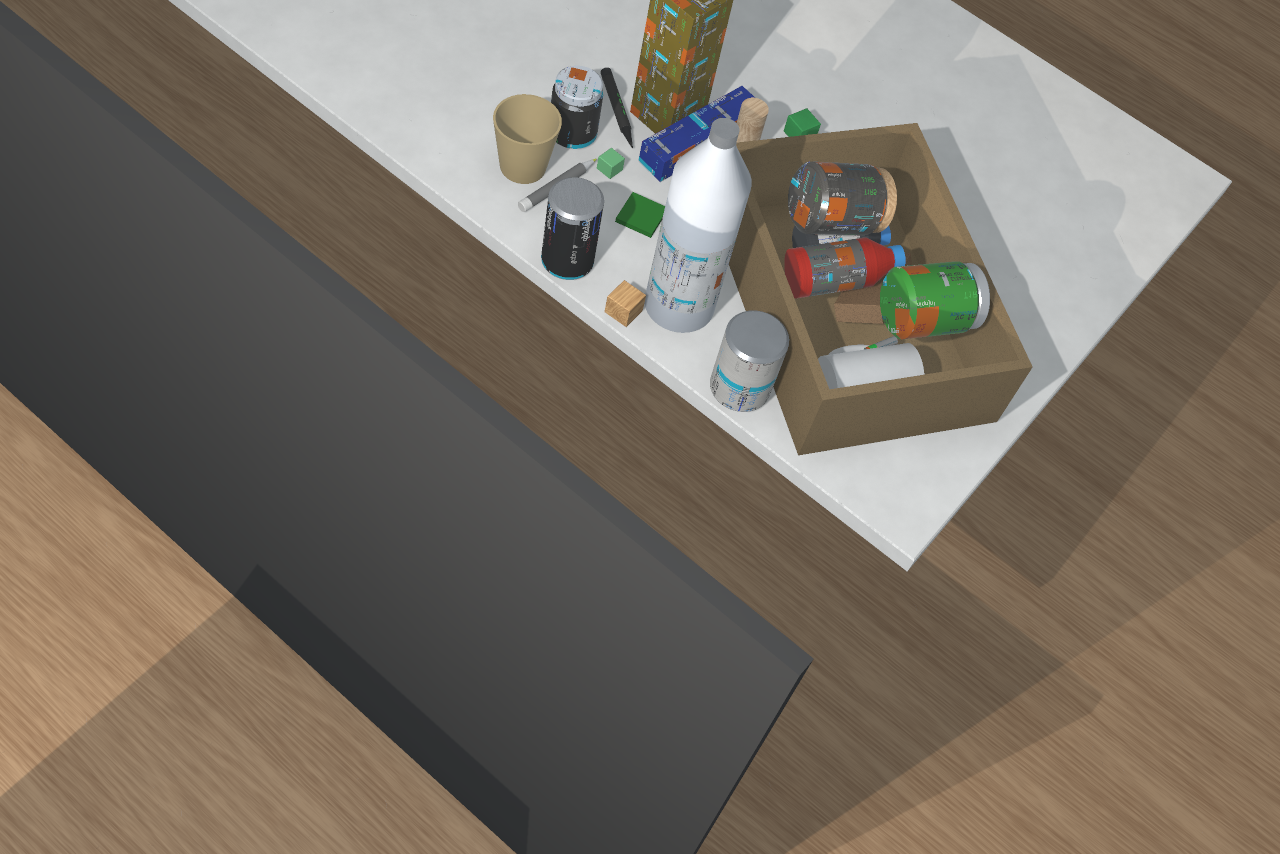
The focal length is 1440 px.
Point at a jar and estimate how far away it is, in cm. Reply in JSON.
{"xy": [934, 299], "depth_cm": 165.3}
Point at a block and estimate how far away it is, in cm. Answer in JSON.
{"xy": [801, 124], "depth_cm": 193.0}
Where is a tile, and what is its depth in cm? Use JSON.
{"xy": [641, 214], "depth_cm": 184.2}
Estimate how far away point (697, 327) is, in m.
1.76
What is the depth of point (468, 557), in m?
1.48
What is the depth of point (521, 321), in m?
2.62
